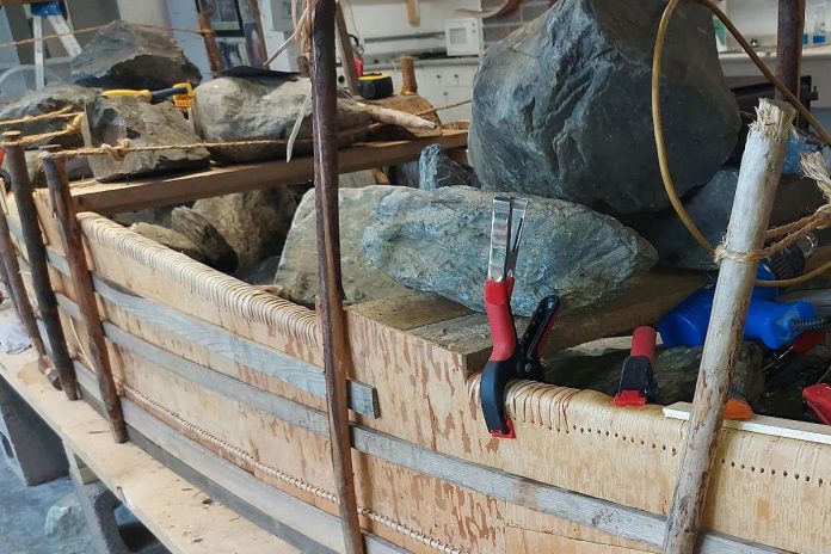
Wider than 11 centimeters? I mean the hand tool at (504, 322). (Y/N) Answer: N
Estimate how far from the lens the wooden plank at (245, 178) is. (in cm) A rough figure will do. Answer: around 199 centimeters
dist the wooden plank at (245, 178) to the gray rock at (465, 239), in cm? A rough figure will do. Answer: around 75 centimeters
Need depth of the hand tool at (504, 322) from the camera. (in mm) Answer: around 1200 millimeters
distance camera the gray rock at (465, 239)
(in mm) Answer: around 1316 millimeters
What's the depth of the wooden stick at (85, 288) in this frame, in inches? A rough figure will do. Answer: around 72 inches
